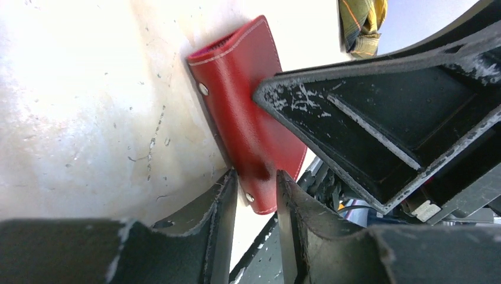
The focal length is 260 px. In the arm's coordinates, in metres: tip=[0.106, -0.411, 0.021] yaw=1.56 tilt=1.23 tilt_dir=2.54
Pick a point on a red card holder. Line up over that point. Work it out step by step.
Red card holder: pixel (232, 64)
Going straight down, the gripper lands at: (254, 175)
Gap right in the picture ≈ -0.031 m
Gap up in the picture ≈ 0.055 m
Picture right, in the arm's axes = (cos(yaw), sin(yaw)) = (cos(1.56), sin(1.56)) = (0.011, 1.000)
Picture up, in the arm's axes = (-sin(yaw), cos(yaw)) = (-1.000, 0.011)
Move = gap right × picture right + gap up × picture up = -0.031 × (0.011, 1.000) + 0.055 × (-1.000, 0.011) = (-0.055, -0.030) m
Target = tip + move = (0.106, -0.411) + (-0.055, -0.030) = (0.051, -0.441) m
Length of the move = √((-0.055)² + (-0.030)²) = 0.063 m
Lined up already (within 0.02 m)? 0.063 ≥ 0.02, so no
